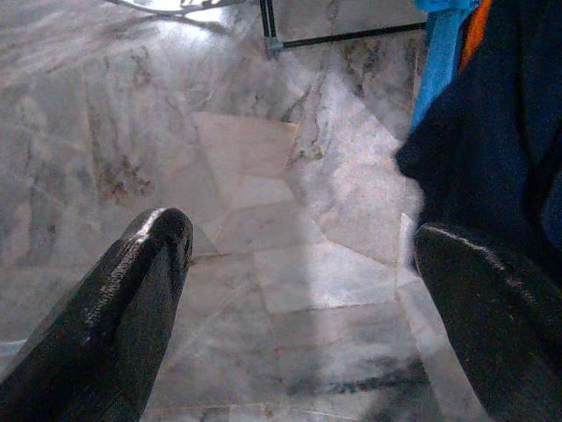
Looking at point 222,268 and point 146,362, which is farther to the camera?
point 222,268

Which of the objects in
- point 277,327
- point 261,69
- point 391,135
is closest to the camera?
point 277,327

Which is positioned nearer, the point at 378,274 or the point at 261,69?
the point at 378,274

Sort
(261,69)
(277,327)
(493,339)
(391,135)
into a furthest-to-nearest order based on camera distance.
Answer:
(261,69), (391,135), (277,327), (493,339)

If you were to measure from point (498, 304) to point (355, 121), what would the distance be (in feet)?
3.178

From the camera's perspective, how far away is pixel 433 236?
0.091 m

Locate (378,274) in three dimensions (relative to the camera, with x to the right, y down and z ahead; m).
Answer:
(0.203, 0.138, 0.747)

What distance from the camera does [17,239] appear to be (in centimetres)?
85.5

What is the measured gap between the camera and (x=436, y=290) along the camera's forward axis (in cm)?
9.2

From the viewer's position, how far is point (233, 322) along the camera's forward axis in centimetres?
71.9

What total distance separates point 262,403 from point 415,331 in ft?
1.059

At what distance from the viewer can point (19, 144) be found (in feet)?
3.376

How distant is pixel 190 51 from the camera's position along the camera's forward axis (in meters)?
1.234

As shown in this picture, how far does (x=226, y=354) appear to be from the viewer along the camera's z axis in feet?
2.263

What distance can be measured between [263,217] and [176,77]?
630mm

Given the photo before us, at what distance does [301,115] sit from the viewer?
1.014 m

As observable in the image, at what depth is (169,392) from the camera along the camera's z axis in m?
0.662

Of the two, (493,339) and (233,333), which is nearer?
(493,339)

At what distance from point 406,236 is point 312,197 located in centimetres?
23.3

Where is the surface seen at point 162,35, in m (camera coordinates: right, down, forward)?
(-0.449, -0.645, 1.304)

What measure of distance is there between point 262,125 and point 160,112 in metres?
0.324

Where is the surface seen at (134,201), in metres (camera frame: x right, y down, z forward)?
(-0.372, -0.020, 0.884)

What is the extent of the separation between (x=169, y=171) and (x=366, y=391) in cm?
68.7
